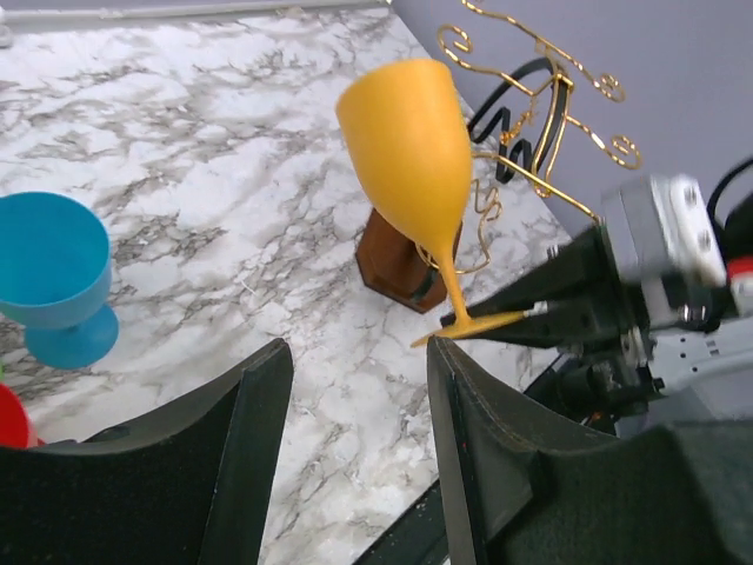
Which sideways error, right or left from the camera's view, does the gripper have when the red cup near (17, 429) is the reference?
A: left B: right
B
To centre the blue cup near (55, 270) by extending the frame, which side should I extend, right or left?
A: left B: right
A
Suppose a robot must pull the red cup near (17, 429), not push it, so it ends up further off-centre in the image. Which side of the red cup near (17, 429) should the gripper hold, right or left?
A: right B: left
B
